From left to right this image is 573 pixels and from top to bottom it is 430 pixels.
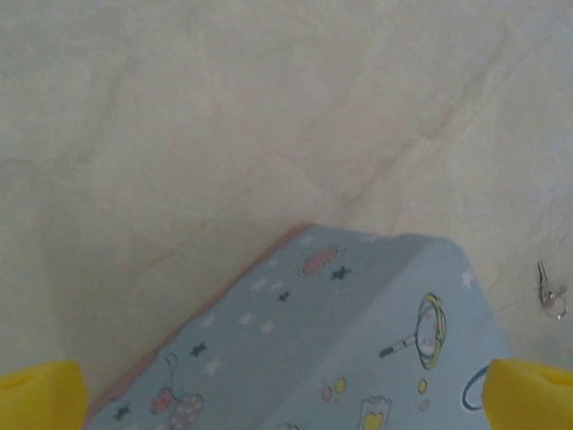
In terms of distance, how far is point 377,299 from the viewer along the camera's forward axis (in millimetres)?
111

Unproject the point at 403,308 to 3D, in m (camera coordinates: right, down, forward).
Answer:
(0.032, 0.026, 0.116)

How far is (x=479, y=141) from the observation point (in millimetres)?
242

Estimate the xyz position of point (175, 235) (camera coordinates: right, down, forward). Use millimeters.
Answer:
(-42, 8, 158)

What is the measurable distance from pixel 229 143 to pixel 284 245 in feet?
0.155

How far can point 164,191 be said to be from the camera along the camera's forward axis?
15.5 cm

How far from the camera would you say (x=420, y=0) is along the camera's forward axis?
21.2cm

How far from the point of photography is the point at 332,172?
193 millimetres

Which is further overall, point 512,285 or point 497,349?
point 512,285

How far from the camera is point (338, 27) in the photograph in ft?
0.618

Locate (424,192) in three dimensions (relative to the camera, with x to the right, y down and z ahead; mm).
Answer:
(73, -12, 223)

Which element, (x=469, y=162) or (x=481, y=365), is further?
(x=469, y=162)

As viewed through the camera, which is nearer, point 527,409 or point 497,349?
point 527,409

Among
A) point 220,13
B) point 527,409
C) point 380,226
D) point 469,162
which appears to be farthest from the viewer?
point 469,162

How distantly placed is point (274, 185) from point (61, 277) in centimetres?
8.8

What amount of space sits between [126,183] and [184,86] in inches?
1.66

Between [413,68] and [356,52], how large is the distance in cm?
3.7

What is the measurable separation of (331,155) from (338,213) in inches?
1.05

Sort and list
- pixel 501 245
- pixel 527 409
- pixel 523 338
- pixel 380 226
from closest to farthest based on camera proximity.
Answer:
1. pixel 527 409
2. pixel 380 226
3. pixel 501 245
4. pixel 523 338

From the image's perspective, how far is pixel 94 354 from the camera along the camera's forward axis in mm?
147

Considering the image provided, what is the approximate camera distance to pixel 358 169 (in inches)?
7.87

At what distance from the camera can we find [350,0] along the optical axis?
19.1 cm

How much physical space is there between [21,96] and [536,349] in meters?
0.330
